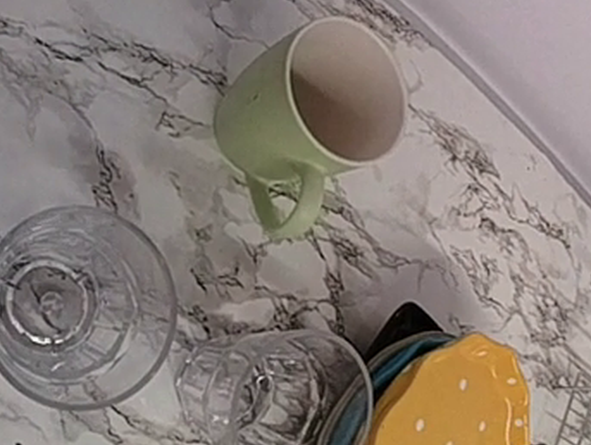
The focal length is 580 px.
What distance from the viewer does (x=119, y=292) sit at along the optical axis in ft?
1.04

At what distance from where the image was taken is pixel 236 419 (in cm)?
34.5

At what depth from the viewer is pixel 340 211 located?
0.41 metres

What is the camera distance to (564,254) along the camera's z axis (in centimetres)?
57.7

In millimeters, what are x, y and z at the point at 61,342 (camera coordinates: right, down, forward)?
(-127, 66, 295)

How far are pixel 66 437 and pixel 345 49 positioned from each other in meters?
0.27

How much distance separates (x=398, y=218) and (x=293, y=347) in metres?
0.14

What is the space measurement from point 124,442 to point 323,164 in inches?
7.58

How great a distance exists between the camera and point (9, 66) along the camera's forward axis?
0.959ft

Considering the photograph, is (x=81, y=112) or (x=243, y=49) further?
(x=243, y=49)

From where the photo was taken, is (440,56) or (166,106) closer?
(166,106)

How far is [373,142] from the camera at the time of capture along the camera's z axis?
316 mm

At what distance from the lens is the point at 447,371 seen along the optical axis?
0.37 metres

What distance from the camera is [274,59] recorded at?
28.4 cm

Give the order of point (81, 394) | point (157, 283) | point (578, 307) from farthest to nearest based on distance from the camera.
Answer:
point (578, 307) → point (157, 283) → point (81, 394)

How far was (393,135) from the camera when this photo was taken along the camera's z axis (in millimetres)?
311

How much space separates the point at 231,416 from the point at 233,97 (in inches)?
7.56

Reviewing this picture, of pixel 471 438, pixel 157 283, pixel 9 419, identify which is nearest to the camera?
pixel 9 419

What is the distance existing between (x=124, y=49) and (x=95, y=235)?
115mm

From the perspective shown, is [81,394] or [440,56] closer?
[81,394]

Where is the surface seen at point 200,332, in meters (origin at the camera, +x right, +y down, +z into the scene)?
(-0.057, 0.066, 0.344)

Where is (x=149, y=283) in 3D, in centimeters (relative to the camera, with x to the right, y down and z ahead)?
(-8.4, 3.5, 32.5)

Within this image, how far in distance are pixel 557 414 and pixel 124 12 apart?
550 millimetres
